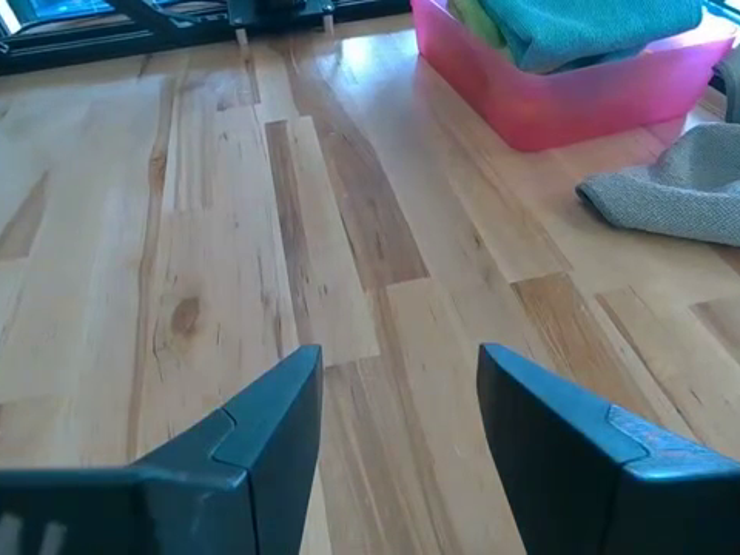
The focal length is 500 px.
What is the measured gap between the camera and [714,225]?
1.016ft

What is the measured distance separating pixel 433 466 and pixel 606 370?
105mm

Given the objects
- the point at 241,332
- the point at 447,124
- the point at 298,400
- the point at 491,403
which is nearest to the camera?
the point at 298,400

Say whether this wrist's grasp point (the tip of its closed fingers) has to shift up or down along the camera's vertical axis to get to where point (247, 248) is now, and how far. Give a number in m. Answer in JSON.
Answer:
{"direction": "up", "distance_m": 0.039}

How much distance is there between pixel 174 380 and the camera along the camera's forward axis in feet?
0.879

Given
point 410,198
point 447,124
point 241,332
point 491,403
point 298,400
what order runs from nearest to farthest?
1. point 298,400
2. point 491,403
3. point 241,332
4. point 410,198
5. point 447,124

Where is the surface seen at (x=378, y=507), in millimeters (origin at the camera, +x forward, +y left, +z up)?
(219, -4, -100)

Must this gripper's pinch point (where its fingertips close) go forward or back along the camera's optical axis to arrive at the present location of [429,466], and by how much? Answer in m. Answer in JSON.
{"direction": "forward", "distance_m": 0.122}

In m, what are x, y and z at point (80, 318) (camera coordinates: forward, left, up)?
(0.302, 0.176, -0.025)

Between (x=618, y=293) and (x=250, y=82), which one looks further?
(x=250, y=82)

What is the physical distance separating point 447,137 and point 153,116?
0.284 meters

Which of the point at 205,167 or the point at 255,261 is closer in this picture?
the point at 255,261

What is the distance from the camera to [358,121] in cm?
45.5

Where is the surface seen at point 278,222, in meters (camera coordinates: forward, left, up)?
(0.359, 0.065, 0.039)

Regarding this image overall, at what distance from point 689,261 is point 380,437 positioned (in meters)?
0.222

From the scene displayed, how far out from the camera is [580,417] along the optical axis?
0.241ft

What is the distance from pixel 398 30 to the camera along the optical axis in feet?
1.963

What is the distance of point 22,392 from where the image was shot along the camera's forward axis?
26.1cm

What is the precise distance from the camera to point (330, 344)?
0.282 meters

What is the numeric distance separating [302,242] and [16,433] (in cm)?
19.2

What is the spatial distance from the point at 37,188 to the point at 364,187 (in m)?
0.268

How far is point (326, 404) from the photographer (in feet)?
0.840

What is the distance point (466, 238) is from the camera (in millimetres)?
339

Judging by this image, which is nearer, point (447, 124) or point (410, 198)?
point (410, 198)

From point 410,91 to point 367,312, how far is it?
27.7cm

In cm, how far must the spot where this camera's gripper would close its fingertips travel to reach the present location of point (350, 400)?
15.5

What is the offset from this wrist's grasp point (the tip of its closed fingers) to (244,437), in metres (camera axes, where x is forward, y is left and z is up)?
(-0.043, 0.024, -0.001)
